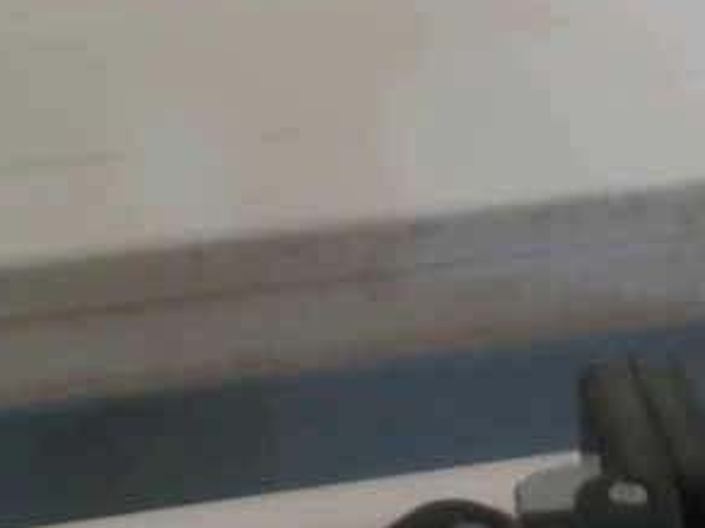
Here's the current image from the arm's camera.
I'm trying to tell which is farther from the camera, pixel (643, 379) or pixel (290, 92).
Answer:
pixel (290, 92)
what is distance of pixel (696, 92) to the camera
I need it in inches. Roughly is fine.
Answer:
10
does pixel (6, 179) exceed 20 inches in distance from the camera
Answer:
nope
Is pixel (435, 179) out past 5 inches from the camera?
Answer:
yep
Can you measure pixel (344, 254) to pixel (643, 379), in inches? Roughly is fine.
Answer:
4
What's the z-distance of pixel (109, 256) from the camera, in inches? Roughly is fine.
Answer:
10
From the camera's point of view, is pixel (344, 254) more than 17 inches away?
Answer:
nope
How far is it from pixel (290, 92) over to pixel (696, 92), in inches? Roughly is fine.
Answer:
3
